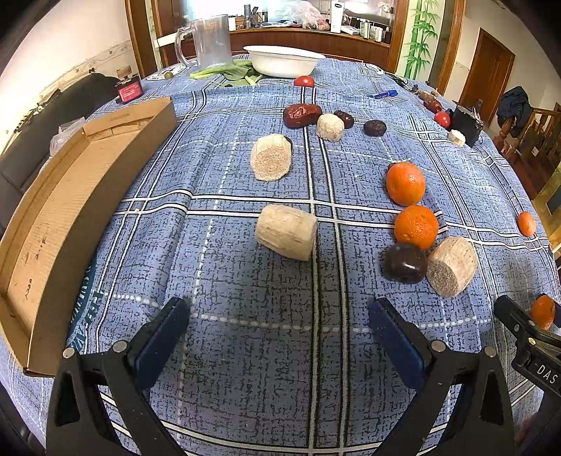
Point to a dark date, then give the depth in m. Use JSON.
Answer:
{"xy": [403, 263], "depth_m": 0.108}

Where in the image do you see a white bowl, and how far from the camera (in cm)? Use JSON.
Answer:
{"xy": [284, 65], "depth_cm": 28.0}

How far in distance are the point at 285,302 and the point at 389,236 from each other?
0.276 feet

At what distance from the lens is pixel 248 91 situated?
10.06 inches

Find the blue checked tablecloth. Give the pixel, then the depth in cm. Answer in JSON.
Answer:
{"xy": [245, 351], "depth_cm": 9.9}

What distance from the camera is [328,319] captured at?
4.25 inches

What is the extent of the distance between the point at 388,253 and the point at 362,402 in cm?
8.5

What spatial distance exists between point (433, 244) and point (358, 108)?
22.4 centimetres

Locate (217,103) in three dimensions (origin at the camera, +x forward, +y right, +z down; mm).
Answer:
(256, -89, -189)

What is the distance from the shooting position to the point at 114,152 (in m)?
0.20

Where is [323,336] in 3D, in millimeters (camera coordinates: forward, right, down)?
(103, 23, 52)

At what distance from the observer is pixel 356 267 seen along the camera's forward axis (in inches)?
4.91

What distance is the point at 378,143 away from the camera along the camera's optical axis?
0.20 metres

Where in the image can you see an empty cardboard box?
(63,218)

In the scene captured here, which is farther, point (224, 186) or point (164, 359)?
point (224, 186)

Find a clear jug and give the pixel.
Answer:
[210, 42]

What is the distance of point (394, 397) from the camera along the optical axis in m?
0.08

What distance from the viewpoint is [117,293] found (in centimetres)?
11.0

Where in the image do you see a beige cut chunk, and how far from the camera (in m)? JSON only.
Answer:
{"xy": [286, 232], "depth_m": 0.112}

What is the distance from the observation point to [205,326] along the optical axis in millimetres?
105

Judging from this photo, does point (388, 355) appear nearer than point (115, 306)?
Yes

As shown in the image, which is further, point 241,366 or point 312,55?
point 312,55
